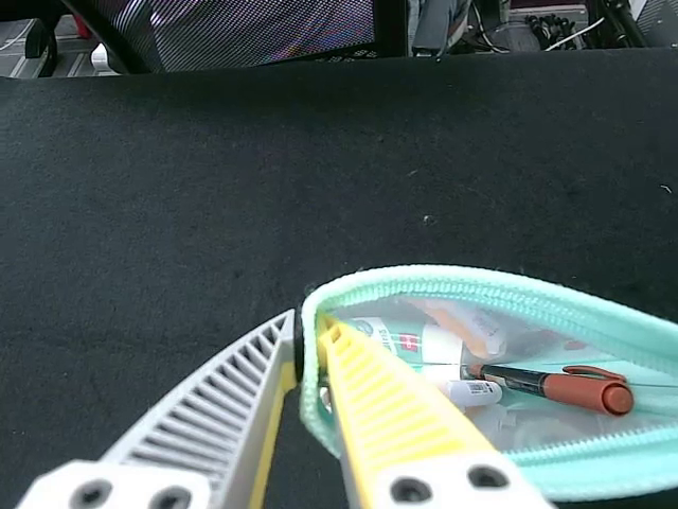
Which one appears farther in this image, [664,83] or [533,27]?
[533,27]

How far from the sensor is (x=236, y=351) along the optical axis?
0.391ft

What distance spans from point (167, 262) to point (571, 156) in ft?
1.06

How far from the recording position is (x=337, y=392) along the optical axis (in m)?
0.11

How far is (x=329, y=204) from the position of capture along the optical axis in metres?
0.38

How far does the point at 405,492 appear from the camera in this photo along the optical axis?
0.255 ft

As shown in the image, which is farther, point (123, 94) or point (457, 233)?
point (123, 94)

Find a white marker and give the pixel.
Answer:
(465, 391)

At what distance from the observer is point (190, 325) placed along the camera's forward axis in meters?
0.34

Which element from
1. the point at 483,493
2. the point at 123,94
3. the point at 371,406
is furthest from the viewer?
the point at 123,94

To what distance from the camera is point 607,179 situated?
1.189ft

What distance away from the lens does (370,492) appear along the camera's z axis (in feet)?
0.26

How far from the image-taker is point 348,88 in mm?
432

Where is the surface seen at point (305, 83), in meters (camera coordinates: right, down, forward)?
(-0.020, -0.150, 0.439)

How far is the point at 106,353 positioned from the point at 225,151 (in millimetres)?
187

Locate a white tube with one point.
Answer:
(409, 341)

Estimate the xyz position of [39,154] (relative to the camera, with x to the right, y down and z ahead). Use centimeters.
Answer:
(-25.9, -8.4, 43.5)

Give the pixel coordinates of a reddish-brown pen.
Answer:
(560, 389)

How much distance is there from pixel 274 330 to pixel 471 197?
0.898 feet

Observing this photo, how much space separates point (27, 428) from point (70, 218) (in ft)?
0.54
